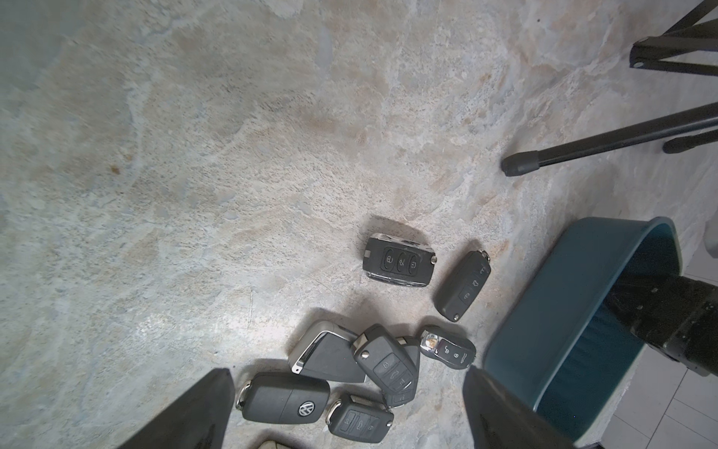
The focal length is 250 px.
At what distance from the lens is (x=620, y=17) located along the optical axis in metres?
0.240

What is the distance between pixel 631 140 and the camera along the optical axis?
0.574 ft

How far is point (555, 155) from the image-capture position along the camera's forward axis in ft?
0.654

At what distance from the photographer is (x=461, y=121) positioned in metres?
0.201

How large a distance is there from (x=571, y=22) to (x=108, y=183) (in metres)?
0.361

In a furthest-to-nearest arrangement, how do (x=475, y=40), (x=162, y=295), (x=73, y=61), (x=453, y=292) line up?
(x=453, y=292) > (x=475, y=40) > (x=162, y=295) > (x=73, y=61)

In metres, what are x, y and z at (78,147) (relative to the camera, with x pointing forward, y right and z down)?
(0.119, -0.129, -0.039)

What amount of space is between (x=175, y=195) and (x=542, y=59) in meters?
0.301

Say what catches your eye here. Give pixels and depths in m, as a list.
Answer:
- marbled tabletop (233, 156): 0.145 m
- key fobs (397, 263): 0.186 m

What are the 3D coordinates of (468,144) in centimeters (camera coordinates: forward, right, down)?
(20.9, 10.0, -7.1)

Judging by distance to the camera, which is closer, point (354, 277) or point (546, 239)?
point (354, 277)

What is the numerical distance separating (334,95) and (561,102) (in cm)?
22.9

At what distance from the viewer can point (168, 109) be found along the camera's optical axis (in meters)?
0.129

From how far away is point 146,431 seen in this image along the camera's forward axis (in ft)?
0.207

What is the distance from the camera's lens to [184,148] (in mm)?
135

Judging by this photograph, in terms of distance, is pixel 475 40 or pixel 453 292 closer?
pixel 475 40

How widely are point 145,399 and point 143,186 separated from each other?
0.415 feet

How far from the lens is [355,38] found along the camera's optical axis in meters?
0.154
